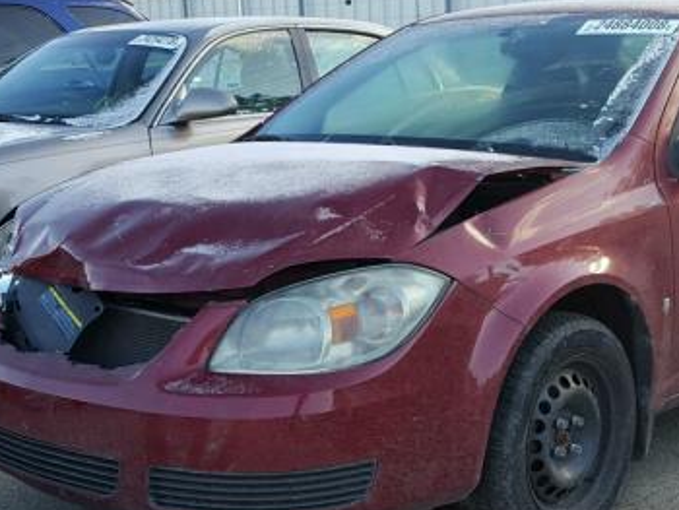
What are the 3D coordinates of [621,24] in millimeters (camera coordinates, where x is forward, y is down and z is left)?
(3957, -787, -961)

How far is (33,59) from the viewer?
6.62m

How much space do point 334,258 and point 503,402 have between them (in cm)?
59

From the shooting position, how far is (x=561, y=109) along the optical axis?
370 centimetres

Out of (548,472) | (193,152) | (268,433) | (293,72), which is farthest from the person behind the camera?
(293,72)

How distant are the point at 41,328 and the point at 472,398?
1151mm

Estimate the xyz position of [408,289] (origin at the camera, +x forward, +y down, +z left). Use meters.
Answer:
(2.81, 0.08, -0.17)

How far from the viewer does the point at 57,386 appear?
2910 millimetres

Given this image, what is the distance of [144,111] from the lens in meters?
5.85

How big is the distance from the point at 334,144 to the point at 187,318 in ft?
3.90

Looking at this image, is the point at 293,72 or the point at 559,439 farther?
the point at 293,72

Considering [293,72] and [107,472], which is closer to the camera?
[107,472]

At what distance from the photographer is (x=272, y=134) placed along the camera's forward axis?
14.1 ft

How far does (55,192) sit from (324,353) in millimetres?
1229

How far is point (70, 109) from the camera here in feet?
19.7

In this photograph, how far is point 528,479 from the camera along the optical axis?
3.07m

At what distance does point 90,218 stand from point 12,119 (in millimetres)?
3051

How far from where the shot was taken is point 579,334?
3.11 m

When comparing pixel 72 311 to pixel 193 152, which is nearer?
pixel 72 311

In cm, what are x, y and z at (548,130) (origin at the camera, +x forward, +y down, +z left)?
(363, -39, -65)

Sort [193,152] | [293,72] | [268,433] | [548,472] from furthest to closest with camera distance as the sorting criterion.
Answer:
[293,72], [193,152], [548,472], [268,433]

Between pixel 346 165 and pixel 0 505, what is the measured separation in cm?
160

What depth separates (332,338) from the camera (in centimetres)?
274
